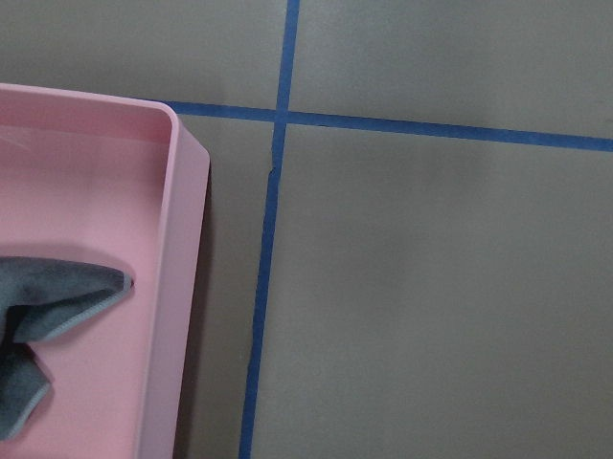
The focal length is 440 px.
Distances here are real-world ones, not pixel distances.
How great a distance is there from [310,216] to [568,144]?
8.48 inches

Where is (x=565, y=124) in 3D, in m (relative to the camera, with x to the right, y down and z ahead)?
(0.207, -0.083, 0.356)

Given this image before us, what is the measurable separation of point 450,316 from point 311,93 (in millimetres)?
217

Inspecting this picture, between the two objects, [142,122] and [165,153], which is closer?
[142,122]

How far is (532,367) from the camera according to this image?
0.36 m

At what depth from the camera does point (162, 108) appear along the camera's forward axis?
10.45 inches

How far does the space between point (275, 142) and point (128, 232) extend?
145 millimetres

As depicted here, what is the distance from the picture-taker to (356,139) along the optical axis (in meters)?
0.36

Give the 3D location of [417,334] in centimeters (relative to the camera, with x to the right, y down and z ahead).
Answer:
(9.0, 8.8, 36.4)

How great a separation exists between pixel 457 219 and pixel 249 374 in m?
0.21

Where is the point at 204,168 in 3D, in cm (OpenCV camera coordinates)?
(-8.2, -4.7, 35.2)

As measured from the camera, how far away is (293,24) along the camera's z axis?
36.6cm

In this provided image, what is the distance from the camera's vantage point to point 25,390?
1.188 ft

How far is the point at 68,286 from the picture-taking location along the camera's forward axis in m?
0.34

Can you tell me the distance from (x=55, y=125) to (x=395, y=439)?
1.240ft

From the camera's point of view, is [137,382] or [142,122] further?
[137,382]

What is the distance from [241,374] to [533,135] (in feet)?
1.01

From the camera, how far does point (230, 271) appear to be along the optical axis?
1.219 feet

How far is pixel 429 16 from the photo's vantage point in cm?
36.0

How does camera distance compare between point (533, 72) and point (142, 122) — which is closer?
point (142, 122)

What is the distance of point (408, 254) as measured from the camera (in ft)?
1.19
